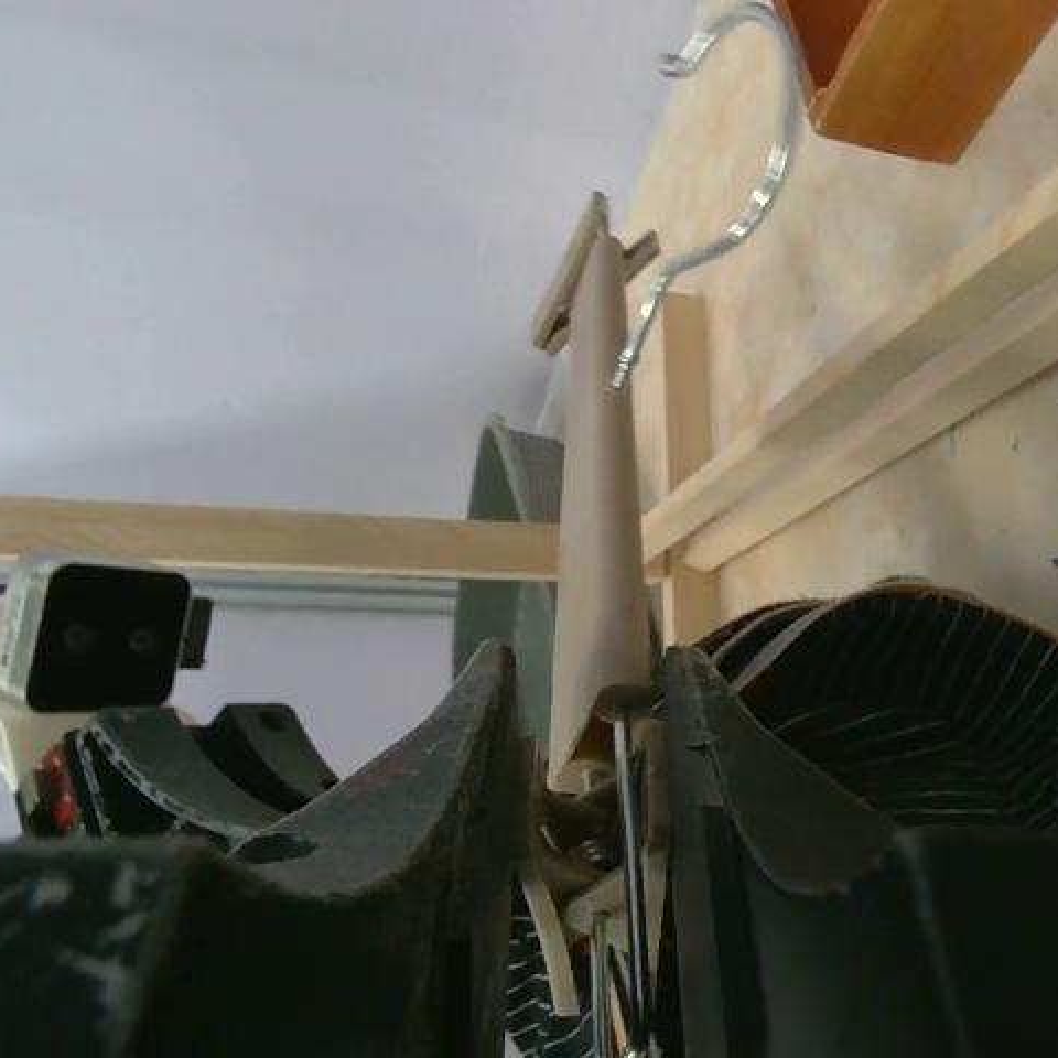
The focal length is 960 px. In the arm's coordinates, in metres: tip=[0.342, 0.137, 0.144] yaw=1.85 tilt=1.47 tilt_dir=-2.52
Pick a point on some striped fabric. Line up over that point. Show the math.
Striped fabric: pixel (979, 728)
Where the gripper would land: (615, 667)
Offset right in the image ≈ -0.017 m (as if seen from straight overhead; perspective puts the point's pixel right of the landing spot)
Offset up in the image ≈ -0.004 m
Image right, in the arm's axes = (cos(yaw), sin(yaw)) = (cos(1.85), sin(1.85)) = (-0.276, 0.961)
Image up, in the arm's axes = (-sin(yaw), cos(yaw)) = (-0.961, -0.276)
Move = offset right × image right + offset up × image up = -0.017 × (-0.276, 0.961) + (-0.004) × (-0.961, -0.276) = (0.009, -0.015) m
New position = tip + move = (0.342, 0.137) + (0.009, -0.015) = (0.351, 0.122) m
Distance to move = √(0.009² + (-0.015)²) = 0.017 m
Already lined up (within 0.02 m)? 0.017 < 0.02, so yes
